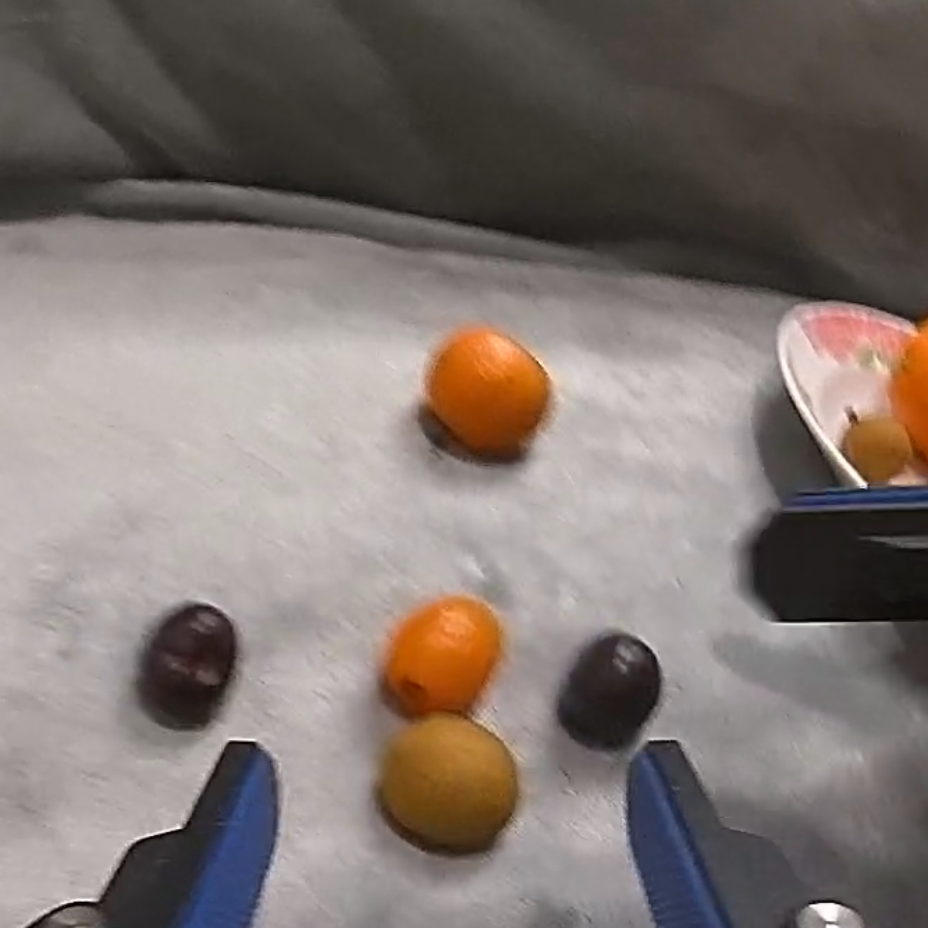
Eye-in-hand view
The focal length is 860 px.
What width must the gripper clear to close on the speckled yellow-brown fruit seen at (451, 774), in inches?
1.0
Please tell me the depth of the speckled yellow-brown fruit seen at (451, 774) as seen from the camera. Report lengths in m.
0.155
